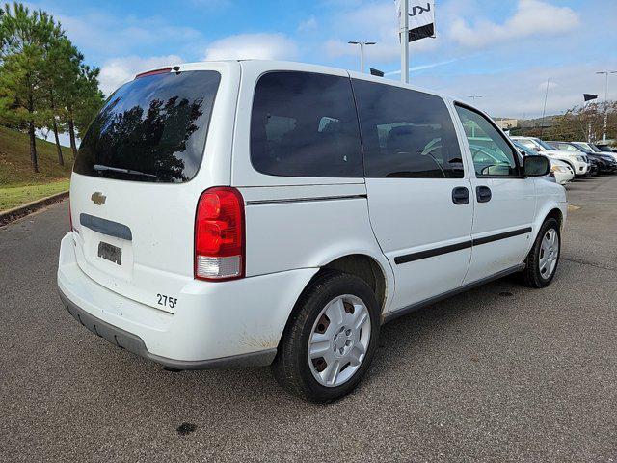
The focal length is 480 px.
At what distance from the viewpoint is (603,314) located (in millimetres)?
3861

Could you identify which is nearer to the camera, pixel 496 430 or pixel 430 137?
pixel 496 430

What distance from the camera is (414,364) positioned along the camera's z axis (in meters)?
3.02

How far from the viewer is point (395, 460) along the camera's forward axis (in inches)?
83.4

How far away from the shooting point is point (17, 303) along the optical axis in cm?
420

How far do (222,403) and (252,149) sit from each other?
54.5 inches

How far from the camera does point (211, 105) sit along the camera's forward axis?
7.21 feet

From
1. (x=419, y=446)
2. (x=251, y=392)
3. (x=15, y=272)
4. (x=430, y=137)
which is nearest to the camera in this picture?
(x=419, y=446)

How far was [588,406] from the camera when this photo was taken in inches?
99.0

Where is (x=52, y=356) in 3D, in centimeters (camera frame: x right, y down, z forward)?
(-170, 83, 316)

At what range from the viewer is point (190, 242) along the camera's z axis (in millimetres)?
2096

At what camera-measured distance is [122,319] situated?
7.45ft

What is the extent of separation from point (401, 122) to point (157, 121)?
1.50 meters

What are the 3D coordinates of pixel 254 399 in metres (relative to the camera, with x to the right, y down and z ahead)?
(-0.30, 0.92, 2.61)

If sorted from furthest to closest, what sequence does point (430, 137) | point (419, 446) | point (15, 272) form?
point (15, 272) > point (430, 137) > point (419, 446)

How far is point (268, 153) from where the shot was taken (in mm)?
2236

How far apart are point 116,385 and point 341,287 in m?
1.45

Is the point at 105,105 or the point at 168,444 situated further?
the point at 105,105

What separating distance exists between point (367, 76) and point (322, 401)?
190 centimetres

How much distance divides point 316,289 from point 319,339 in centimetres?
27

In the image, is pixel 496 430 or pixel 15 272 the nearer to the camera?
pixel 496 430

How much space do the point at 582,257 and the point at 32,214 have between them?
34.1 feet

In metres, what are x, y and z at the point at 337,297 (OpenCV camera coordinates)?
(0.15, 0.34, 2.48)
